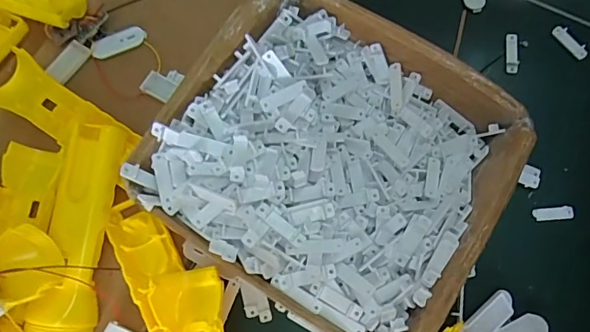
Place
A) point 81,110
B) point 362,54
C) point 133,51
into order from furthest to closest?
1. point 133,51
2. point 81,110
3. point 362,54

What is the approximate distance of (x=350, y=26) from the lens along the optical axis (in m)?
0.357

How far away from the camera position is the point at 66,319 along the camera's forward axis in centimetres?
33.5

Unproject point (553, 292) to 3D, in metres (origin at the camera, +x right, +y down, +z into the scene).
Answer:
(0.208, 0.101, 0.344)

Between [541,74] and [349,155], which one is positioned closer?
[349,155]

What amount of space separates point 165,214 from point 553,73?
363 mm

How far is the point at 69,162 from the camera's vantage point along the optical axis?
1.216ft

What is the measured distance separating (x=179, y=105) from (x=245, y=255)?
0.365ft

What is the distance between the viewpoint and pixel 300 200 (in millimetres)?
305

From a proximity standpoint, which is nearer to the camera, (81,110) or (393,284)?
(393,284)

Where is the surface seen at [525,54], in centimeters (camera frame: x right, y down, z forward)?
(21.2, -10.1, 41.2)

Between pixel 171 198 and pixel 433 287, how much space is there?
0.179 metres

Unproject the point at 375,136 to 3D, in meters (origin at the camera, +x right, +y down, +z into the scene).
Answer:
(0.062, -0.021, 0.343)

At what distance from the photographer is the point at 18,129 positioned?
1.392 feet

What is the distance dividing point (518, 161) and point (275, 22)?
19.8cm

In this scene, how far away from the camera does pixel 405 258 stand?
29.3cm

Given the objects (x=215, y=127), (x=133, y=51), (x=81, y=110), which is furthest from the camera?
(x=133, y=51)

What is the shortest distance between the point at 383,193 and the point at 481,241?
74mm

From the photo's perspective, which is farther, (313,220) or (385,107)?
(385,107)

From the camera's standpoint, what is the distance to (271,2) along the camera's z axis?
1.134ft

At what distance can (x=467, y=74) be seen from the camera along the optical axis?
0.330 m

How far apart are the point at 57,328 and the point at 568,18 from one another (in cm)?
49.7

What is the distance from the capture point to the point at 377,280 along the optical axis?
287 mm
